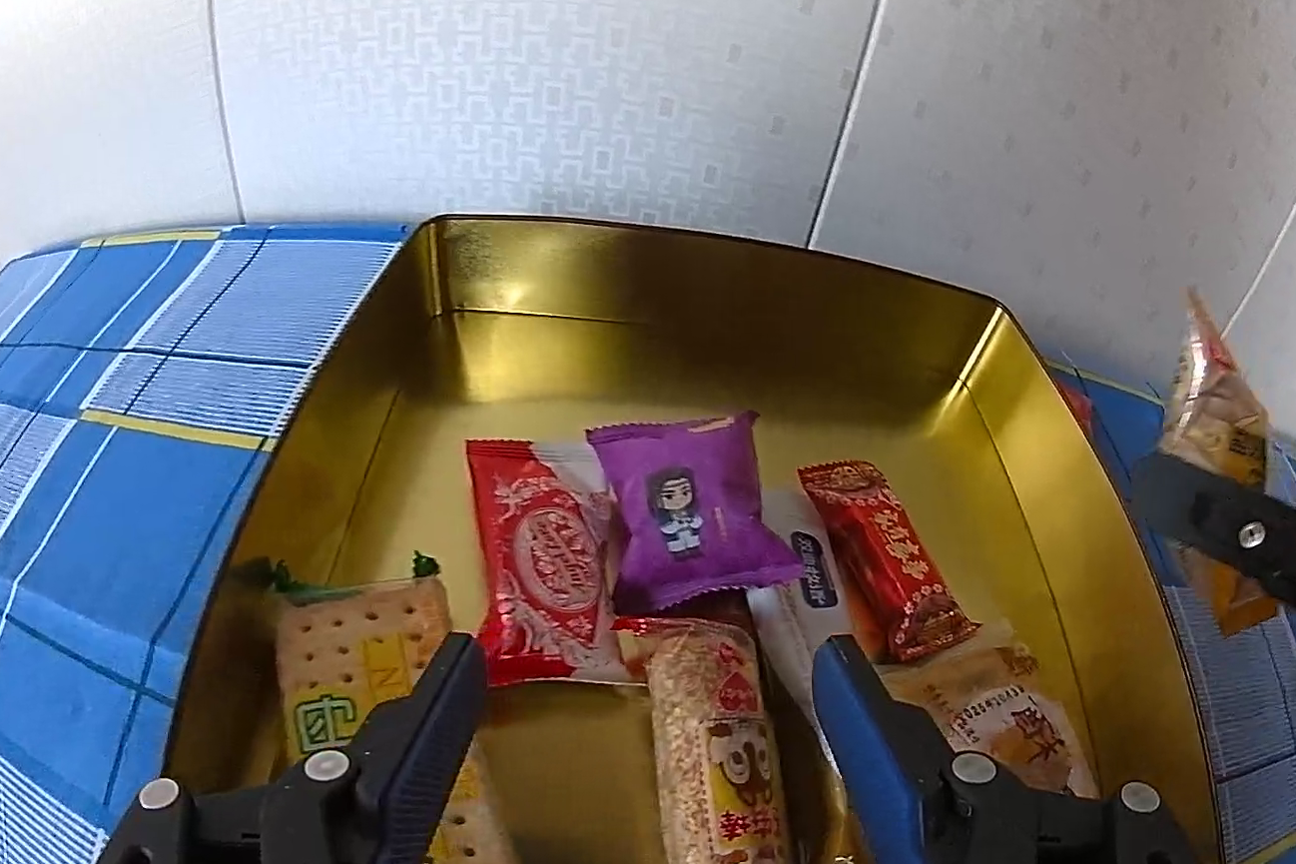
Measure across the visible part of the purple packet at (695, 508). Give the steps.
Real span ≈ 5.3 cm
Edge pixels: (682, 422), (709, 591)
Span in pixels = √((709 - 682)² + (591 - 422)²) = 171 px
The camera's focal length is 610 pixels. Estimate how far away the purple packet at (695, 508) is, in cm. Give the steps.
Distance from the camera = focal length · real span / span in pixels = 610 · 5.3 / 171 = 18.9 cm
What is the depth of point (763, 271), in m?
0.258
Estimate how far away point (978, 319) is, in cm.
26.4
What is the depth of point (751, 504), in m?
0.173
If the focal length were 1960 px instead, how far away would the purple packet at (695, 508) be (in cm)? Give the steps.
Distance from the camera = focal length · real span / span in pixels = 1960 · 5.3 / 171 = 60.7 cm
